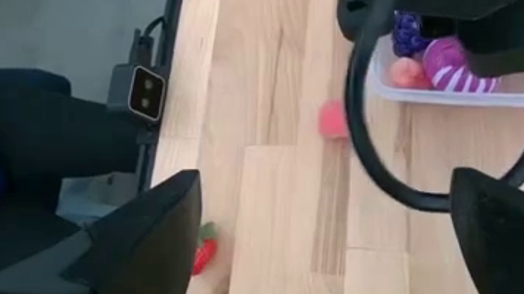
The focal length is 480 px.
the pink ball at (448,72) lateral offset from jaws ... 11 cm to the right.
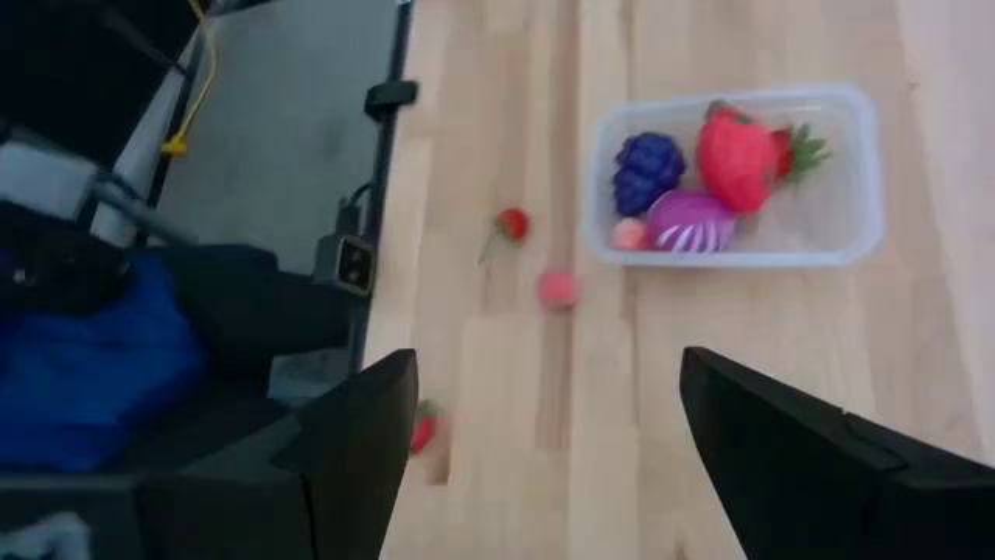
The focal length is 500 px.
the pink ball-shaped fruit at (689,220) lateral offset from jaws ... 11 cm to the right.
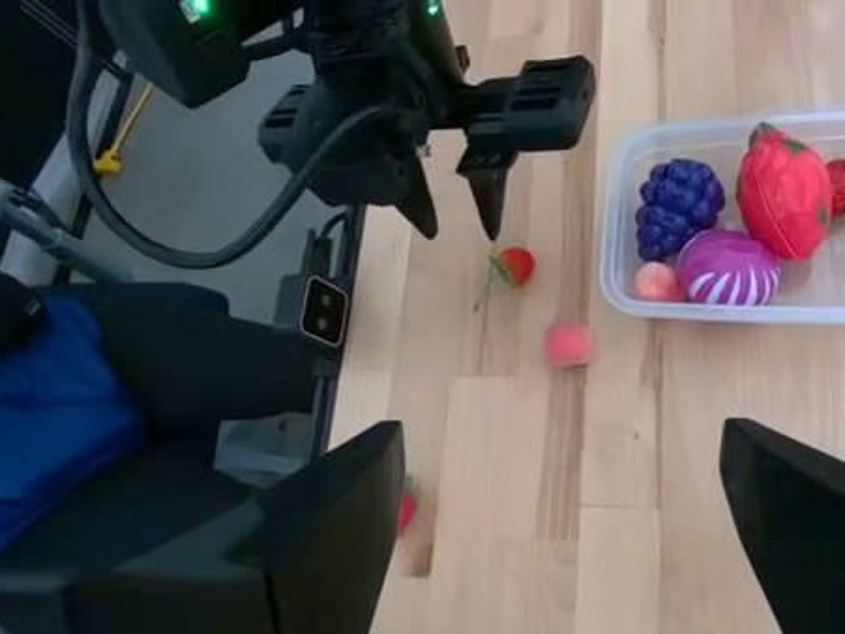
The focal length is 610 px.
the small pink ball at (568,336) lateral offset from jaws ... 3 cm to the right.
